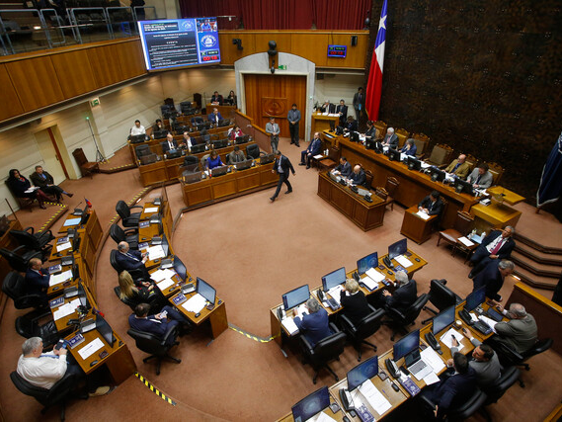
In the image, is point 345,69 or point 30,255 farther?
point 345,69

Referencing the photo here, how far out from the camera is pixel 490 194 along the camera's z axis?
7.88 metres

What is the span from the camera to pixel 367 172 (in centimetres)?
926

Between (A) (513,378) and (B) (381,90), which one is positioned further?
(B) (381,90)

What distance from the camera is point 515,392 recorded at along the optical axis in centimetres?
501

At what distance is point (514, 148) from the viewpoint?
8.83 meters

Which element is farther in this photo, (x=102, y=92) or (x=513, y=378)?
(x=102, y=92)

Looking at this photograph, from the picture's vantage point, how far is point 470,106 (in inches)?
379

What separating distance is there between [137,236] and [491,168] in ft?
32.3

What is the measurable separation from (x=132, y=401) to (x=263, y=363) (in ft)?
6.79

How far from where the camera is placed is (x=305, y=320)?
480 centimetres

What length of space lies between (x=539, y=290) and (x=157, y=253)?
8.42 meters

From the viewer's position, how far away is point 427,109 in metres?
11.1

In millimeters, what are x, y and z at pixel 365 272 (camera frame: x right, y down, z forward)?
(1707, 1231, 6261)

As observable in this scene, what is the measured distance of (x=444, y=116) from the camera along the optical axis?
10.5m

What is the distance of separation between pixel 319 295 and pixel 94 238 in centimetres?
600

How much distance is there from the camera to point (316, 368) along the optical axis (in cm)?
518

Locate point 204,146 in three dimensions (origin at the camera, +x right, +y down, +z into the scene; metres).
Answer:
(-2.81, -2.37, 11.55)

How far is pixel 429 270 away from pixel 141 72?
13.0 m

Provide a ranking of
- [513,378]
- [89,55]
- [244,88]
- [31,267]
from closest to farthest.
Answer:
1. [513,378]
2. [31,267]
3. [89,55]
4. [244,88]

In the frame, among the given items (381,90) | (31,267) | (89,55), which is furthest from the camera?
(381,90)

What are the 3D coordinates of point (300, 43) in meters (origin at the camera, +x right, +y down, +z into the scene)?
(0.85, -7.22, 13.49)

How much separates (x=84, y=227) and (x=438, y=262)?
868 centimetres
